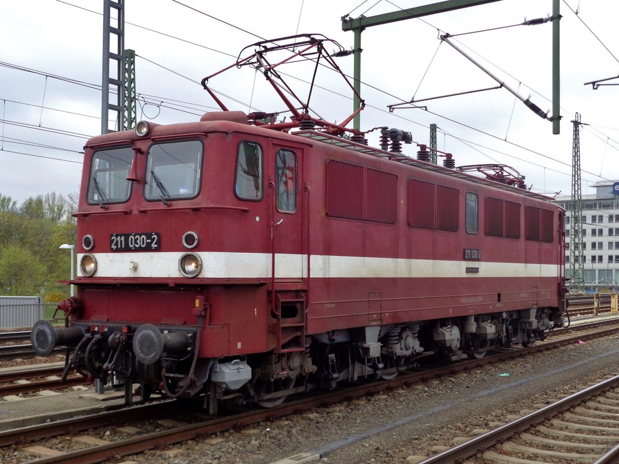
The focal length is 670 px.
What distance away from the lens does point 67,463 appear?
21.9 ft

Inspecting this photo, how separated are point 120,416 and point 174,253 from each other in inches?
89.8

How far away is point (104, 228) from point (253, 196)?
2138 millimetres

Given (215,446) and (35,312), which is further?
(35,312)

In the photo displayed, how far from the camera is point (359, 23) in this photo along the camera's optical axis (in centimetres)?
1451

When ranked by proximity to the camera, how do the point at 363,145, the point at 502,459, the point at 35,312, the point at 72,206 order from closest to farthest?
the point at 502,459 → the point at 363,145 → the point at 35,312 → the point at 72,206

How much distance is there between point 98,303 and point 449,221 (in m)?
6.96

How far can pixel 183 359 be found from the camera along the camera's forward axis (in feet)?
25.9

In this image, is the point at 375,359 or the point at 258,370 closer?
the point at 258,370

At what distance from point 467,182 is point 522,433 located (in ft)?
21.1

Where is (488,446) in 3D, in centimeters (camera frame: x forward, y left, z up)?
(782, -209, -252)

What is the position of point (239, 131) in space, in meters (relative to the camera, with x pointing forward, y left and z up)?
(8.42, 0.88, 1.27)

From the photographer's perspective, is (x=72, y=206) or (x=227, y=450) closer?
(x=227, y=450)

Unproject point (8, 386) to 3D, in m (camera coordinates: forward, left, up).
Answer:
(10.49, 4.70, -2.42)

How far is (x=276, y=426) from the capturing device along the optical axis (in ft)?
28.5

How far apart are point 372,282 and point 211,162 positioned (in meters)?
3.68

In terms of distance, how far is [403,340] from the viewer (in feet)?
39.0

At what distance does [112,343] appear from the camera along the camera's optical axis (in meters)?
8.12

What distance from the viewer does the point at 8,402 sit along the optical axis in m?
9.68

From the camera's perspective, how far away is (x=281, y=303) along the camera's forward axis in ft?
28.8

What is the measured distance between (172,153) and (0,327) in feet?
60.1

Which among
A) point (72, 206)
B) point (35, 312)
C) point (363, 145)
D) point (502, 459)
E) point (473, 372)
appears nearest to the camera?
point (502, 459)

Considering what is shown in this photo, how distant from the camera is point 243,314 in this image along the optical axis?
8.22 meters
